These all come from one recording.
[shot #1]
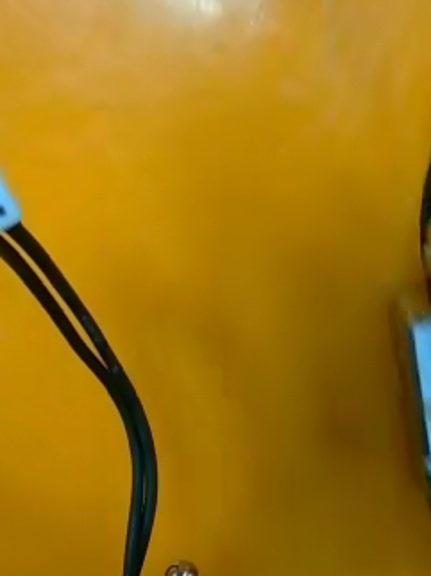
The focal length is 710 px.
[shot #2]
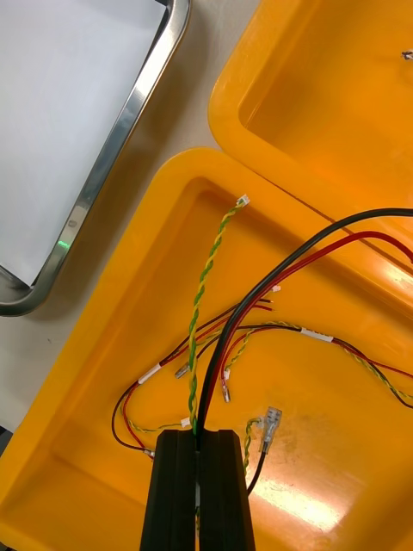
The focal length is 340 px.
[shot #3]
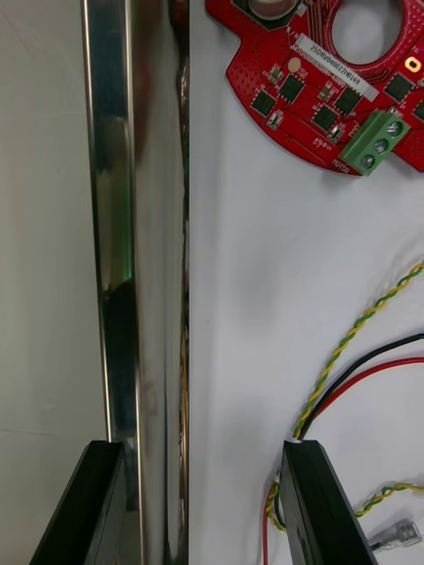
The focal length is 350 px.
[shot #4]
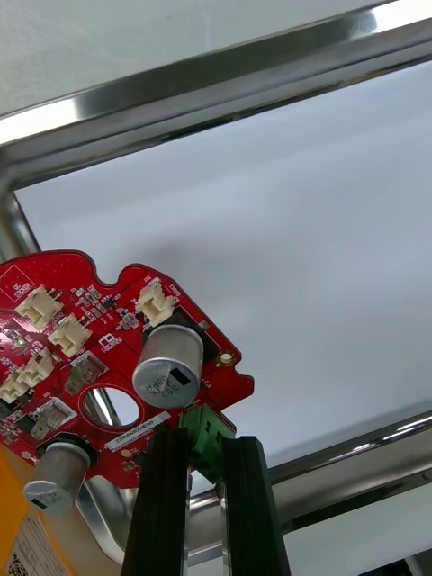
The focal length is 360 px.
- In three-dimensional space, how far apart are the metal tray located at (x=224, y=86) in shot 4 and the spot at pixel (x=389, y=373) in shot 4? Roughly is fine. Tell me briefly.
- It comes to 0.20 m.
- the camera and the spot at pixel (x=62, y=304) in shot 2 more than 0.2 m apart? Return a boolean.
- true
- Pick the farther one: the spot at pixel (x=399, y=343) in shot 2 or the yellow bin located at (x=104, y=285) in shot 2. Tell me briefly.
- Farther: the spot at pixel (x=399, y=343) in shot 2
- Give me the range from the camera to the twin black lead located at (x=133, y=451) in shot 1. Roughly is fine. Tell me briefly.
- The twin black lead located at (x=133, y=451) in shot 1 sits about 0.10 m away.
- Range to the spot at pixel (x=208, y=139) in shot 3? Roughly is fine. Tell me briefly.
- Depth: 0.11 m.
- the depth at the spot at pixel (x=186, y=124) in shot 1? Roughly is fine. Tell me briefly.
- Estimated at 0.10 m.
